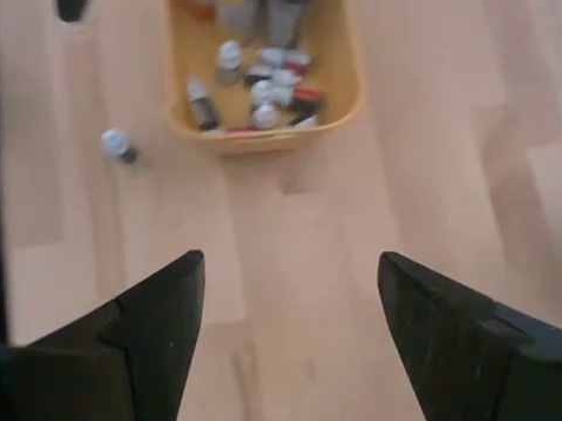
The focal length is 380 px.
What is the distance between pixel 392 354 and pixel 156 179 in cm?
24.9

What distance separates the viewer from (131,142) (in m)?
0.332

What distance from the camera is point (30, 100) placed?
0.330 m

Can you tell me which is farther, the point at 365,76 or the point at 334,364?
the point at 365,76

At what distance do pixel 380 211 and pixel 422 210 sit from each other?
0.125ft

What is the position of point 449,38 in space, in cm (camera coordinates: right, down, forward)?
(16.5, -16.9, 38.2)

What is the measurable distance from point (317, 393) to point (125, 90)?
0.310m

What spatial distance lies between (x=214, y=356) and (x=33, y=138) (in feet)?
0.803

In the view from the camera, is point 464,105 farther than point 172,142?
Yes

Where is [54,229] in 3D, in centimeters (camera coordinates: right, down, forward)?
(-19.1, 1.6, 31.2)

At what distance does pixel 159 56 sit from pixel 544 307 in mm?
412

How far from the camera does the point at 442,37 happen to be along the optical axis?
1.253ft

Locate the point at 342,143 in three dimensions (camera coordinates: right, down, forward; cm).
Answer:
(5.6, -6.1, 35.2)

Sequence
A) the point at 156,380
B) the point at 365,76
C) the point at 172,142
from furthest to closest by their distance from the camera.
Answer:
the point at 365,76 → the point at 172,142 → the point at 156,380

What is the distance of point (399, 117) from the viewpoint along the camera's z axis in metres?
0.362

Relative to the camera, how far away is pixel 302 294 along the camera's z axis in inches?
12.77

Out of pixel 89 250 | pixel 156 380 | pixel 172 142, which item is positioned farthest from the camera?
pixel 172 142

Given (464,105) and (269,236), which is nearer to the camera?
(269,236)

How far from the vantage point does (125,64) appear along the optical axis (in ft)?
1.128

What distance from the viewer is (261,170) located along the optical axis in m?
0.339

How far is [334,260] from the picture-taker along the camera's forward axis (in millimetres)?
333

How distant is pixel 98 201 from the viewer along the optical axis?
320 millimetres

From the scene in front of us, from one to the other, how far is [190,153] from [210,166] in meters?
0.021
